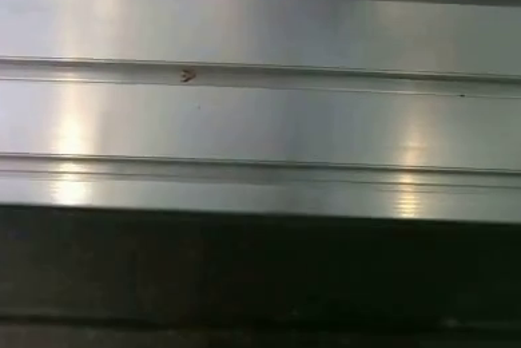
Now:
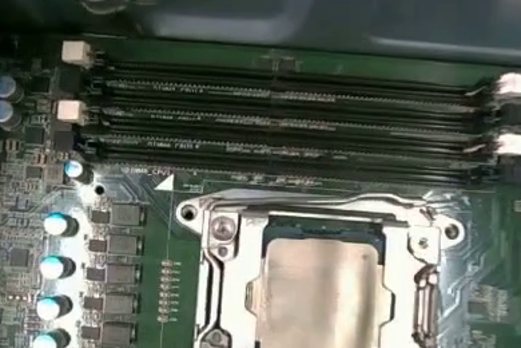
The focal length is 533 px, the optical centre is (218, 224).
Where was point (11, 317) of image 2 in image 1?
out of view
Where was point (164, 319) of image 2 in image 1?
out of view
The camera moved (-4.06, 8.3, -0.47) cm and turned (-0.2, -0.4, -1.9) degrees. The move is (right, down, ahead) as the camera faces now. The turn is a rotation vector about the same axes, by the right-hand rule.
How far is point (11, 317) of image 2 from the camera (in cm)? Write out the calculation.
In image 1: out of view, so can't triangulate
Depth by eye ≈ 18.5 cm
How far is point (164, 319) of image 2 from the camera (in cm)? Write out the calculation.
In image 1: out of view, so can't triangulate
Depth by eye ≈ 18.5 cm
